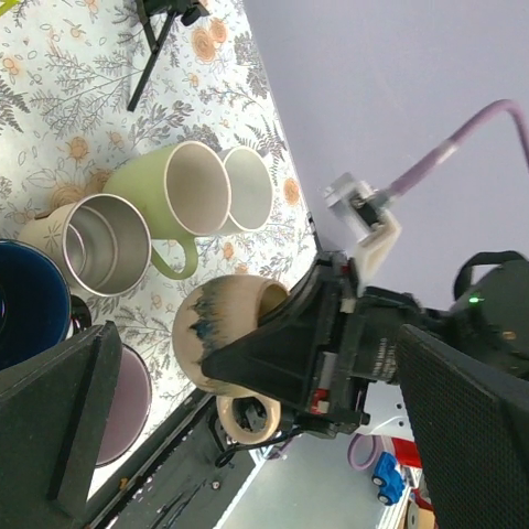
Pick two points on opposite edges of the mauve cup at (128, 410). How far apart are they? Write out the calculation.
Physical span: about 7.5 cm
Edges: (117, 458), (141, 358)
Span in the image = sqrt((141 - 117)^2 + (458 - 358)^2) = 103 px
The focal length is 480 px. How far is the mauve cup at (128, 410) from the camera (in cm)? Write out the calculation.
Depth = focal length * physical span / span in the image = 480 * 7.5 / 103 = 35.0 cm
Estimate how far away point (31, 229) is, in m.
0.37
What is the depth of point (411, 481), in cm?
98.5
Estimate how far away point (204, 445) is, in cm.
53.7
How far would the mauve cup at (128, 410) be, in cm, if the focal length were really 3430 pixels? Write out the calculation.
Depth = focal length * physical span / span in the image = 3430 * 7.5 / 103 = 249.8 cm
